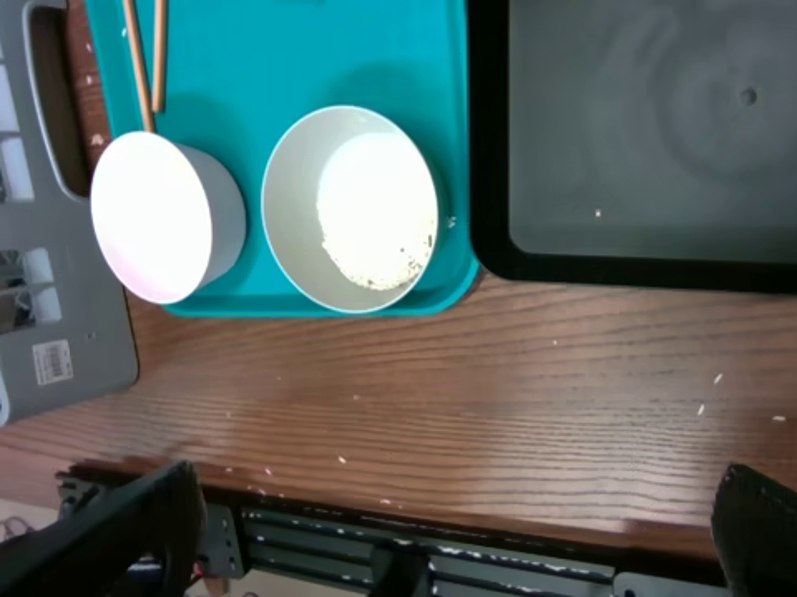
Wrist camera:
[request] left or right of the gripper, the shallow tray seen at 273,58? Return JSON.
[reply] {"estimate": "left"}
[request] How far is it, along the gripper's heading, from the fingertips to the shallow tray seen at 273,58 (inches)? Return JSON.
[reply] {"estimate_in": 12.8}
